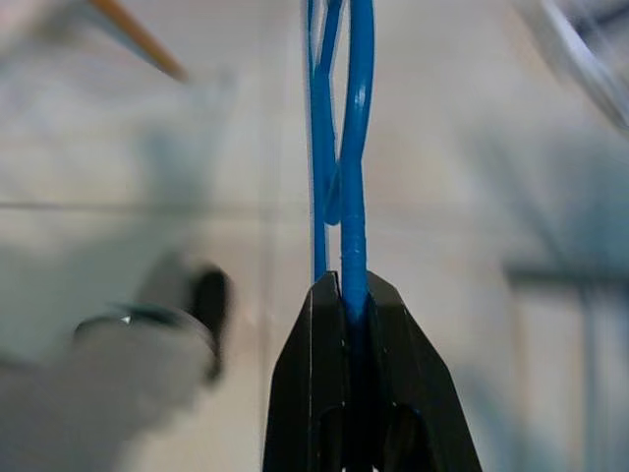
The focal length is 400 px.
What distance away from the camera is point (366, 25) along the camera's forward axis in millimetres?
89

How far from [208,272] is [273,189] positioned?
0.16 m

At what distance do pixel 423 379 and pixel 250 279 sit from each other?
536 mm

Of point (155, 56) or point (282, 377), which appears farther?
point (155, 56)

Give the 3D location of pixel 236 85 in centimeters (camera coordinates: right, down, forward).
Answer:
(-12.1, -22.9, 62.1)

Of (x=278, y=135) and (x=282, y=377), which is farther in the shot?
(x=278, y=135)

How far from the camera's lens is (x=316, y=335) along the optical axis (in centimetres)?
7.4

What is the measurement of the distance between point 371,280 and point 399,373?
2.5 centimetres

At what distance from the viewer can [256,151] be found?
0.61 meters

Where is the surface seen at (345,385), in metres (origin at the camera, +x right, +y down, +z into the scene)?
(0.005, 0.026, 0.066)

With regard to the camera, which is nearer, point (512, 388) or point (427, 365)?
point (427, 365)

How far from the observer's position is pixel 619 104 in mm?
616

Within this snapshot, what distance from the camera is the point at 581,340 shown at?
56.9cm

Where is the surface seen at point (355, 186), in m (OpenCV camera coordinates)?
(0.009, -0.010, 0.089)

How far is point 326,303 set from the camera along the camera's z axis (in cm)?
8.2

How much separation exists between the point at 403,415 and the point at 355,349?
17mm

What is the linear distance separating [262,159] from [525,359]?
482 millimetres

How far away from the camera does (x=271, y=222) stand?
598mm

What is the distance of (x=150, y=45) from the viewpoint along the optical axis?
579mm

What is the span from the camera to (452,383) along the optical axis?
0.226 feet
